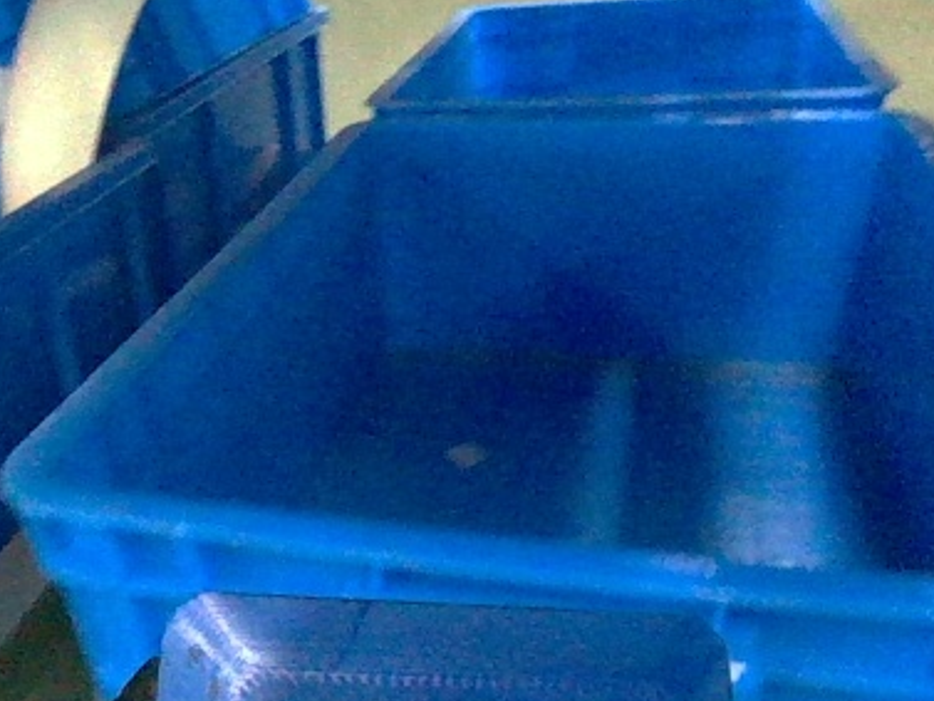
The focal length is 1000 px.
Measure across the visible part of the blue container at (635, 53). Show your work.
Real size ≈ 32.7 cm
Edges: (408, 62), (861, 46)
Size in pixels = √((861 − 408)² + (62 − 46)²) = 453 px
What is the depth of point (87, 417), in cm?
33.0
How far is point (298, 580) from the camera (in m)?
0.268
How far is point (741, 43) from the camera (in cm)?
91.5
